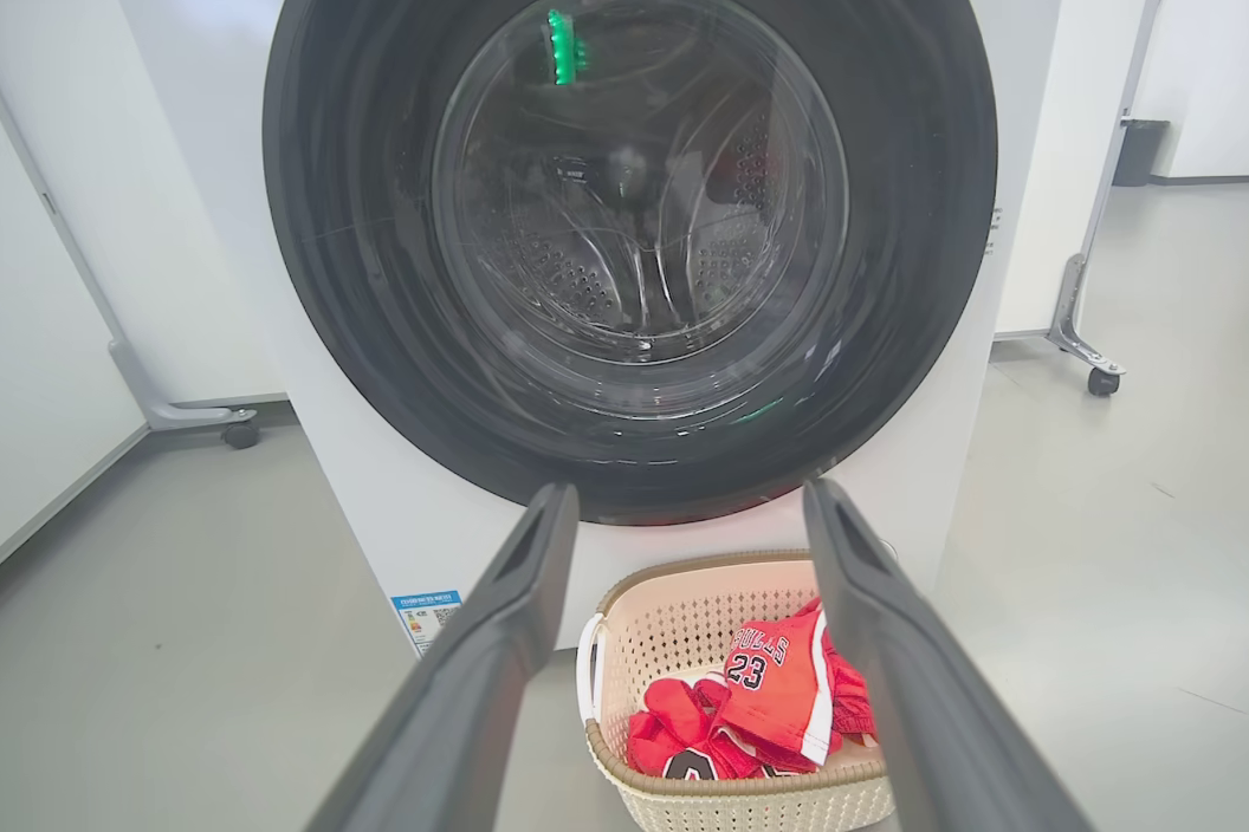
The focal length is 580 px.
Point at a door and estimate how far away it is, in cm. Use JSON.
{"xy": [633, 454], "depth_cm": 46.8}
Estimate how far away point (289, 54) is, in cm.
31.6
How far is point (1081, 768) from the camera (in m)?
0.496
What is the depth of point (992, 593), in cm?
67.6
